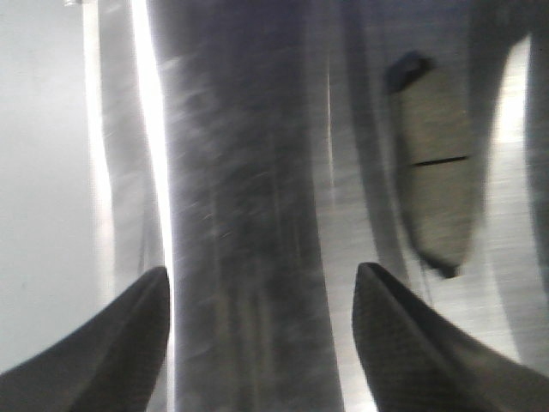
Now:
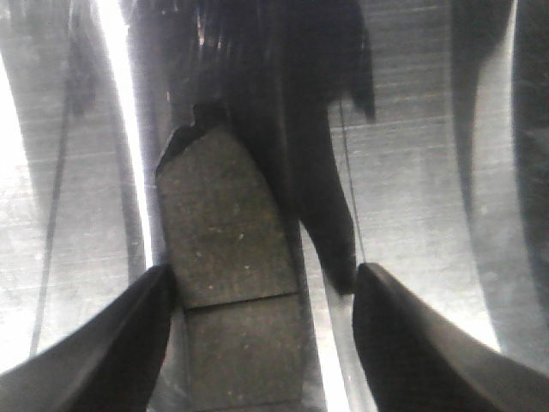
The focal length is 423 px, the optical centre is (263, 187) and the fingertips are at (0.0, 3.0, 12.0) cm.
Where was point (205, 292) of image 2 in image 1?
[424, 154]
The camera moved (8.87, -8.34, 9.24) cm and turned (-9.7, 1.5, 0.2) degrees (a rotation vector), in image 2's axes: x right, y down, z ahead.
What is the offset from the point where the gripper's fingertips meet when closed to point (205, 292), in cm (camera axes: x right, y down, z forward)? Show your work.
Same point in image 1: (424, 154)
Lens distortion: small
With the camera's turn undone = (424, 154) rotated by (9.7, -1.5, -0.2) degrees = (415, 80)
Parallax in y = 80 - 292 = -212 px
Pixels from centre = 80 - 187 = -107 px
Depth = (focal length * move down - pixels from centre * move ahead) / parallax = (423 * (-8.34) - (-107) * 9.24) / (-212) = (-3527.82 - (-988.68)) / (-212) = -2539.14 / (-212) = 12.0 cm
Right of the camera = (x - centre x) * depth / focal length = (205 - 263) * 12.0 / 423 = -1.6 cm
Down from the camera = (y - centre y) * depth / focal length = (292 - 187) * 12.0 / 423 = 3.0 cm
From the fingertips = (right, down, depth) - fingertips = (-1.6, 3.0, 12.0) - (0.0, 3.0, 12.0) = (-1.6, 0.0, 0.0) cm
Would closing now pinch that exact spot? yes
